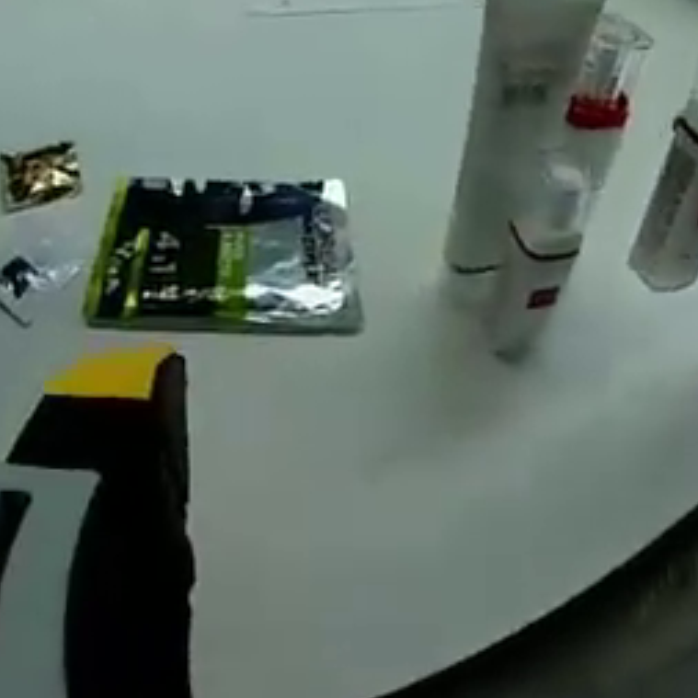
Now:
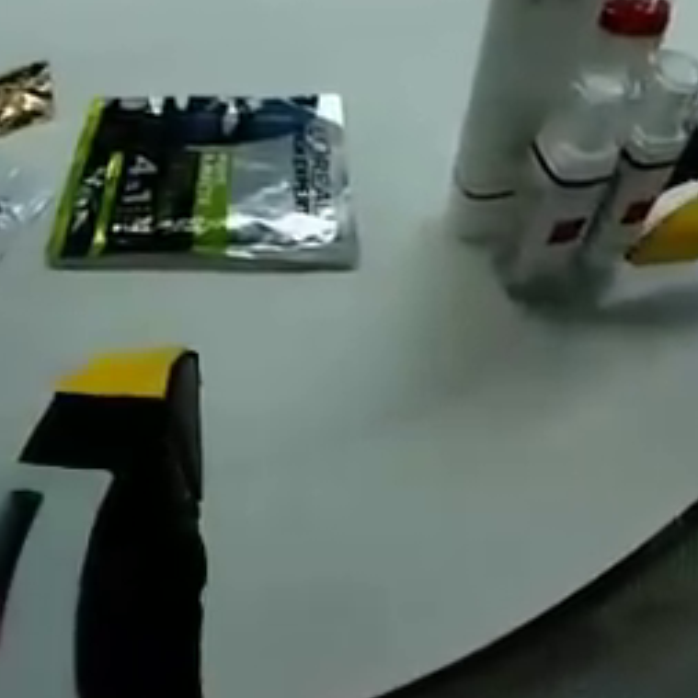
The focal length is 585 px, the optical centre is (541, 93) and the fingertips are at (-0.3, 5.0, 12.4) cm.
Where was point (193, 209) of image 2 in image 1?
[215, 280]
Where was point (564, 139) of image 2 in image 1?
[537, 220]
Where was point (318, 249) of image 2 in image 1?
[327, 316]
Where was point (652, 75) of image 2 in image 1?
[612, 164]
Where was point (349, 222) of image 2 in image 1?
[353, 292]
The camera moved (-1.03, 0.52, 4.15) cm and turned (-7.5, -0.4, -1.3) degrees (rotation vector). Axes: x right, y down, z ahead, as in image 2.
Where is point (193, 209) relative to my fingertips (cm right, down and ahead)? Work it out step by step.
Same point in image 1: (215, 280)
Lens distortion: too large to triangulate
Estimated depth ≈ 24.6 cm
Right of the camera ≈ -17.0 cm
Down from the camera ≈ 5.7 cm
From the fingertips = (right, down, depth) − fingertips = (-17.0, 5.7, 24.6) − (-0.3, 5.0, 12.4) = (-16.7, 0.7, 12.2) cm
Would the fingertips close on that exact spot? no
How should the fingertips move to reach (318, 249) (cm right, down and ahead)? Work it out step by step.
Same point in image 1: (327, 316)
Lens distortion: too large to triangulate
Estimated depth ≈ 25.5 cm
Right of the camera ≈ -10.5 cm
Down from the camera ≈ 7.4 cm
From the fingertips = (right, down, depth) − fingertips = (-10.5, 7.4, 25.5) − (-0.3, 5.0, 12.4) = (-10.2, 2.4, 13.1) cm
Would the fingertips close on that exact spot? no
